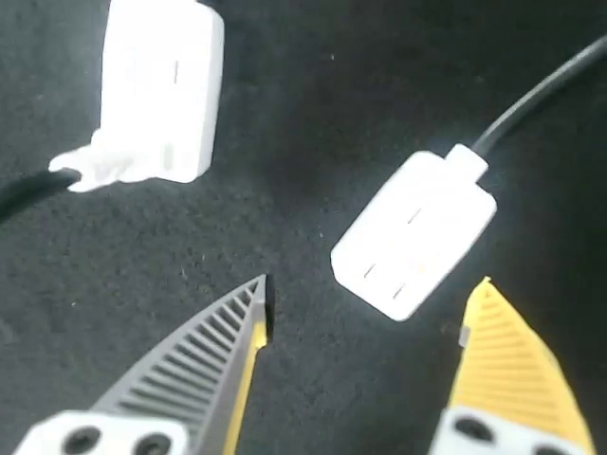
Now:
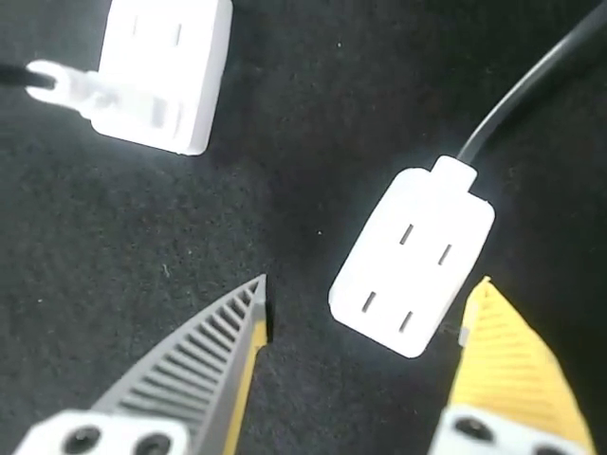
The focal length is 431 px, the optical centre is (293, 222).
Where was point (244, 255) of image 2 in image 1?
[253, 256]
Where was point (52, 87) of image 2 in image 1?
[79, 180]
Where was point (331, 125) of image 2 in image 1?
[328, 135]
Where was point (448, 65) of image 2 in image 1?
[440, 72]
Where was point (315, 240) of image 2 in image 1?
[317, 240]
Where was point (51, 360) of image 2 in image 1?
[92, 351]
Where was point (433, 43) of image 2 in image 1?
[426, 49]
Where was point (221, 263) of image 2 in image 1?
[233, 264]
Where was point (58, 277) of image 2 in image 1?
[87, 283]
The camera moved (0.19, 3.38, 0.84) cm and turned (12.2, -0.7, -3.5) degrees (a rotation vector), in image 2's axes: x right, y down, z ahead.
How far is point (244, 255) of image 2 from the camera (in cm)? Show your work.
Same point in image 1: (253, 256)
Lens distortion: small
Without the rotation = (253, 256) rotated by (-12.2, 0.7, 3.5) degrees = (252, 349)
Shift in y = 349 - 255 = 94 px
Pixels from centre = 349 - 222 = 127 px
Depth = (focal length · move down - pixels from centre · move ahead) / shift = (431 · 3.38 - 127 · 0.84) / 94 = (1456.78 - 106.68) / 94 = 1350.1 / 94 = 14.4 cm
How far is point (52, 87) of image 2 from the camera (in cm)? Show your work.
Same point in image 1: (79, 180)
Lens distortion: small
Without the rotation = (79, 180) rotated by (-12.2, 0.7, 3.5) degrees = (86, 259)
Shift in y = 259 - 87 = 172 px
Pixels from centre = 259 - 222 = 37 px
Depth = (focal length · move down - pixels from centre · move ahead) / shift = (431 · 3.38 - 37 · 0.84) / 172 = (1456.78 - 31.08) / 172 = 1425.7 / 172 = 8.3 cm
